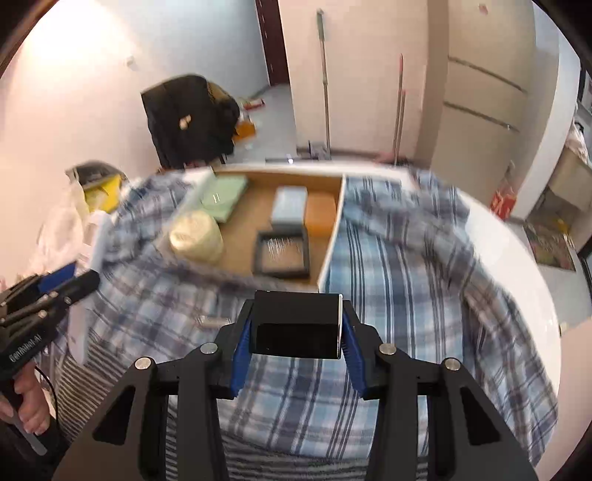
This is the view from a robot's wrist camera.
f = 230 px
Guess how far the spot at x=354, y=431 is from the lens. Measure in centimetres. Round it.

16 centimetres.

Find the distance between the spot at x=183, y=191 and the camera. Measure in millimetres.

397 millimetres.

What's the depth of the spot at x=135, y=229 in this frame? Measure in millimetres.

342 millimetres.

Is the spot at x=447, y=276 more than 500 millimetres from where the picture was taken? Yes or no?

No.

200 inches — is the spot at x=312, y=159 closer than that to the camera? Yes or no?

Yes.

